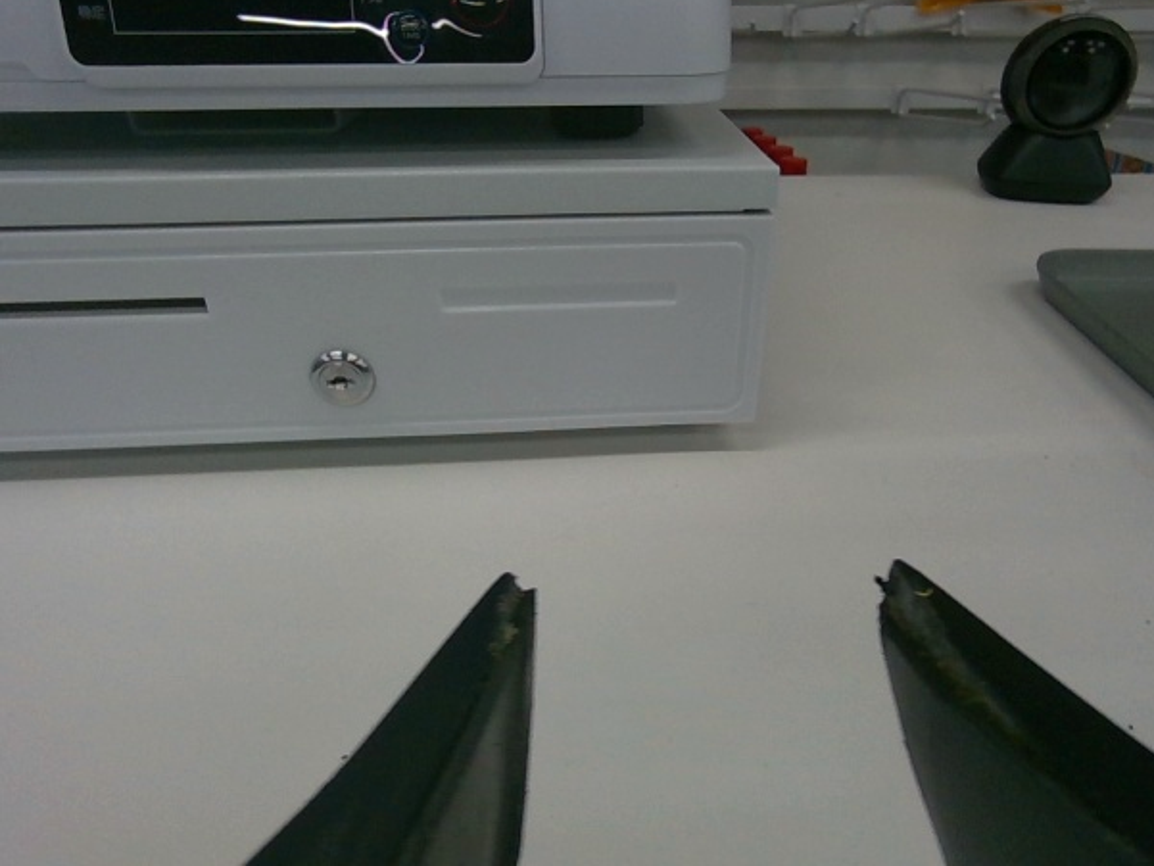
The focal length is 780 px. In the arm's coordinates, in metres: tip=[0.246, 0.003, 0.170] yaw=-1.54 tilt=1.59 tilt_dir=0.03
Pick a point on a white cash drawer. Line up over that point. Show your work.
White cash drawer: at (386, 329)
Where the gripper would land: below the picture
Gap right in the picture ≈ -0.091 m
Gap up in the picture ≈ 0.174 m
Picture right, in the arm's axes = (cos(yaw), sin(yaw)) = (cos(-1.54), sin(-1.54)) = (0.031, -1.000)
Picture up, in the arm's axes = (-sin(yaw), cos(yaw)) = (1.000, 0.031)
Move = gap right × picture right + gap up × picture up = -0.091 × (0.031, -1.000) + 0.174 × (1.000, 0.031) = (0.171, 0.096) m
Target = tip + move = (0.246, 0.003) + (0.171, 0.096) = (0.417, 0.099) m
Distance to move = √(0.171² + 0.096²) = 0.196 m
Lined up to begin with (within 0.02 m)? 0.196 ≥ 0.02, so no
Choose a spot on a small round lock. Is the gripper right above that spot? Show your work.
Small round lock: at (342, 377)
Where the gripper would land: below the picture
Gap right in the picture ≈ -0.108 m
Gap up in the picture ≈ 0.170 m
Picture right, in the arm's axes = (cos(yaw), sin(yaw)) = (cos(-1.54), sin(-1.54)) = (0.031, -1.000)
Picture up, in the arm's axes = (-sin(yaw), cos(yaw)) = (1.000, 0.031)
Move = gap right × picture right + gap up × picture up = -0.108 × (0.031, -1.000) + 0.170 × (1.000, 0.031) = (0.167, 0.113) m
Target = tip + move = (0.246, 0.003) + (0.167, 0.113) = (0.413, 0.116) m
Distance to move = √(0.167² + 0.113²) = 0.202 m
Lined up (within 0.02 m)? 0.202 ≥ 0.02, so no
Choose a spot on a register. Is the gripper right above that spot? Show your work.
Register: at (367, 24)
Where the gripper would land: below the picture
Gap right in the picture ≈ -0.085 m
Gap up in the picture ≈ 0.182 m
Picture right, in the arm's axes = (cos(yaw), sin(yaw)) = (cos(-1.54), sin(-1.54)) = (0.031, -1.000)
Picture up, in the arm's axes = (-sin(yaw), cos(yaw)) = (1.000, 0.031)
Move = gap right × picture right + gap up × picture up = -0.085 × (0.031, -1.000) + 0.182 × (1.000, 0.031) = (0.179, 0.091) m
Target = tip + move = (0.246, 0.003) + (0.179, 0.091) = (0.425, 0.094) m
Distance to move = √(0.179² + 0.091²) = 0.201 m
Lined up (within 0.02 m)? 0.201 ≥ 0.02, so no
